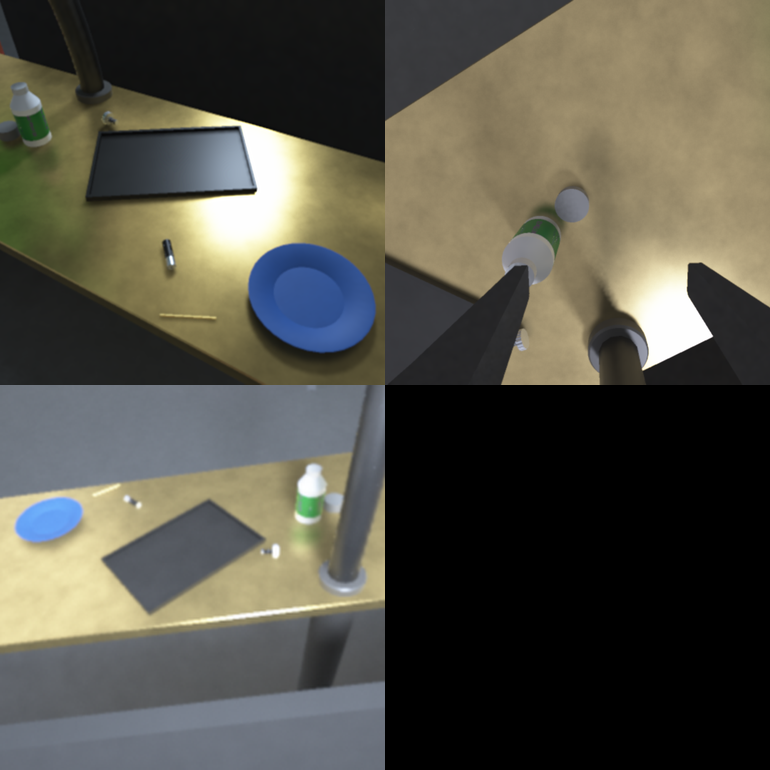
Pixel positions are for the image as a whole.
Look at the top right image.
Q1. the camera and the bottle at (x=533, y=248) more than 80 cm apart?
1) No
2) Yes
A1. 1) No

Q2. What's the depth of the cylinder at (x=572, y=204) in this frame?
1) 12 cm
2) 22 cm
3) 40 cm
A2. 3) 40 cm

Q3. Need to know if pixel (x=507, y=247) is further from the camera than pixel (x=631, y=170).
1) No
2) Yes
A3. 1) No

